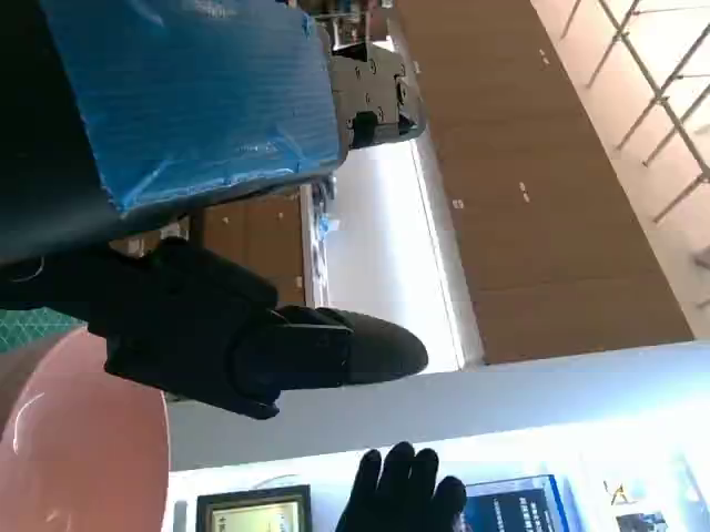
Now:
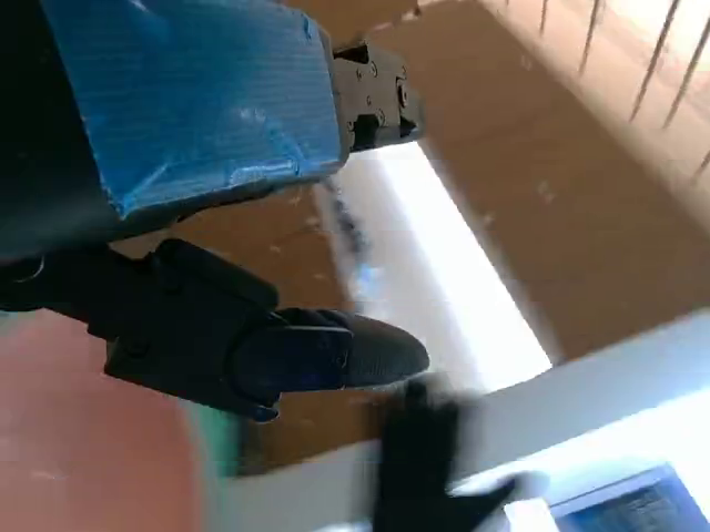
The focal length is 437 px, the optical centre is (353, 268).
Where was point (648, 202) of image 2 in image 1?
[612, 229]
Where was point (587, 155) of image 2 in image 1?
[572, 168]
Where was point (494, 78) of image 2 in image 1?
[508, 62]
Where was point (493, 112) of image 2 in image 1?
[497, 97]
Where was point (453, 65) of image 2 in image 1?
[472, 36]
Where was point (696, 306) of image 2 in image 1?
[622, 336]
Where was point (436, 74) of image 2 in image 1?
[453, 40]
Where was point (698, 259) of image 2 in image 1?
[637, 295]
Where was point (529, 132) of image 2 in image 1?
[526, 128]
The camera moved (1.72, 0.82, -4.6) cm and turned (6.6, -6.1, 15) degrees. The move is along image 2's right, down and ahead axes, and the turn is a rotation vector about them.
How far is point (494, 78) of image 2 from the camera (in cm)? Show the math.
Same point in image 1: (508, 62)
Lens distortion: small
With the camera's turn undone = (508, 62) rotated by (-6.6, 6.1, -15) degrees = (500, 76)
Shift in x = 500 - 494 = 6 px, too small to triangulate
Depth by eye: about 251.8 cm
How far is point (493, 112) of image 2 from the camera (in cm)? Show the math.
Same point in image 1: (497, 97)
Lens distortion: small
With the camera's turn undone = (497, 97) rotated by (-6.6, 6.1, -15) degrees = (499, 111)
Shift in x = 499 - 493 = 6 px, too small to triangulate
Depth by eye: about 237.8 cm
